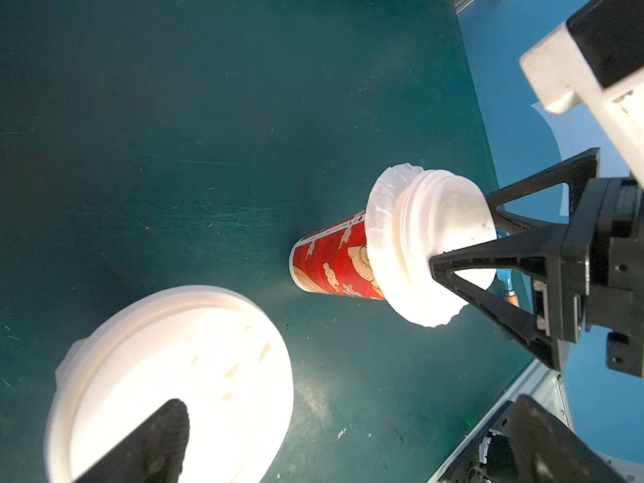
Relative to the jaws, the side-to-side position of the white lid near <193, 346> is 2.4 in to the left.
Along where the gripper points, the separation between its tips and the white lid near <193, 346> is 1.2 in.
